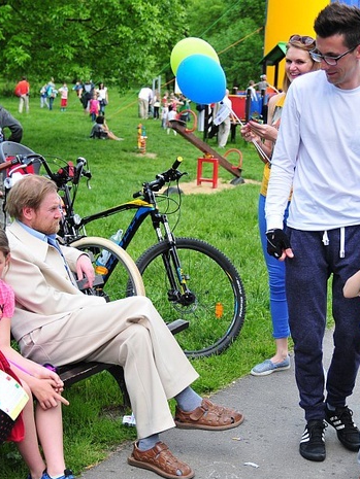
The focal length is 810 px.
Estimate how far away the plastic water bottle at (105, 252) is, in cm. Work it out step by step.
Endpoints: (122, 228), (102, 264)
Physical size ≈ 28.1 cm
Apparent size = √((122 − 102)² + (264 − 228)²) = 41 px
Distance from the camera = focal length × physical size ÷ apparent size = 810 × 28.1 ÷ 41 = 555.1 cm
